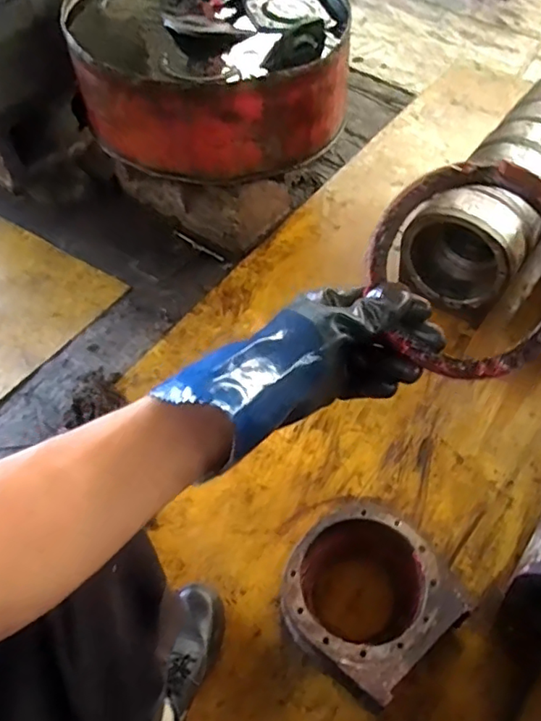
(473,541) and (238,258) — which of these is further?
(238,258)

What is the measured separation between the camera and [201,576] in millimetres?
848

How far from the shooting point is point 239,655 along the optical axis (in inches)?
30.59

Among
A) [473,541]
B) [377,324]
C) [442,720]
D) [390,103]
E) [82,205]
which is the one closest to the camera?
[377,324]

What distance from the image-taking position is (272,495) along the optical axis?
0.931m

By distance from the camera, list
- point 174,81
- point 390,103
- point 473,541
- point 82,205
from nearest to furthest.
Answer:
point 473,541 → point 174,81 → point 82,205 → point 390,103

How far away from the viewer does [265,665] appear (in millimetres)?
769

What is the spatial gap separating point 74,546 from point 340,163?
131.0 centimetres

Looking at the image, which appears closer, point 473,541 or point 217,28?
point 473,541

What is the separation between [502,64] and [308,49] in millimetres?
983

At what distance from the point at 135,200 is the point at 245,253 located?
0.957 feet

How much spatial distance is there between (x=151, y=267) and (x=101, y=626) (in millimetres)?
921

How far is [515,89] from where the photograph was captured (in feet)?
5.504

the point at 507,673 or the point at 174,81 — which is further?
the point at 174,81

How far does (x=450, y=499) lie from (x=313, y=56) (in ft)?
2.766

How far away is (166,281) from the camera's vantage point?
120.5cm

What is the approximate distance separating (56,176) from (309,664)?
3.869ft

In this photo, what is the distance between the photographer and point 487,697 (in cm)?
73.0

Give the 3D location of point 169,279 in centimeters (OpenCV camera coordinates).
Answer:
(-20.6, -16.4, 120.9)

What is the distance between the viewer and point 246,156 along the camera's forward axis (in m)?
1.105

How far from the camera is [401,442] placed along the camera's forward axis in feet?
3.239

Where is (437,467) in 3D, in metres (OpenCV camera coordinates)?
(0.295, 0.188, 0.957)

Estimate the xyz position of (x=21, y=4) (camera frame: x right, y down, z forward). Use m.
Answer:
(-0.458, -0.655, 1.153)
